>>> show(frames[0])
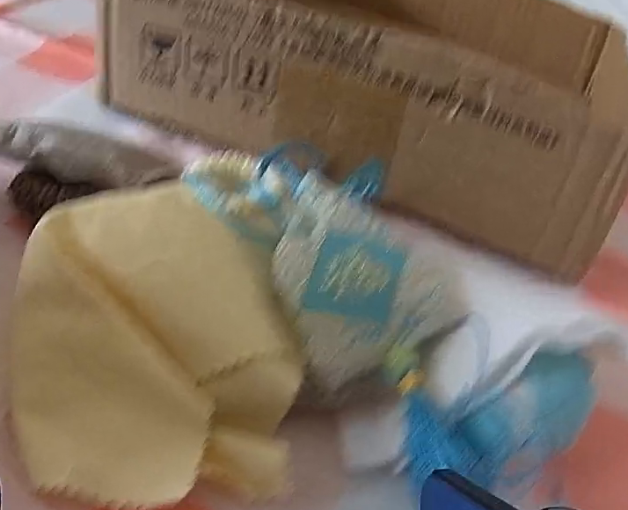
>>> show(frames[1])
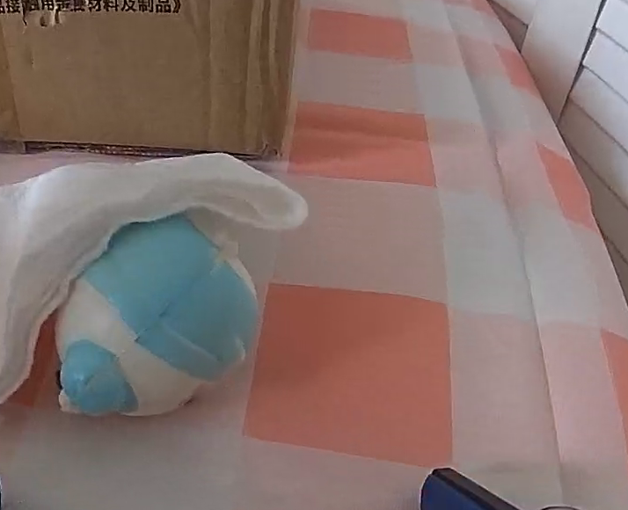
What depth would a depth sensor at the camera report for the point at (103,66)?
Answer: About 21.0 cm
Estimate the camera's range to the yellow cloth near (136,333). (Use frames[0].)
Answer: About 18.0 cm
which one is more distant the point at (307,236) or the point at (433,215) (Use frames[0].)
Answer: The point at (433,215)
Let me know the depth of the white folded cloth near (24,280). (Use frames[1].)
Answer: About 13.8 cm
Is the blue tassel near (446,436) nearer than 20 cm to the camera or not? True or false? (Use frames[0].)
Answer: True
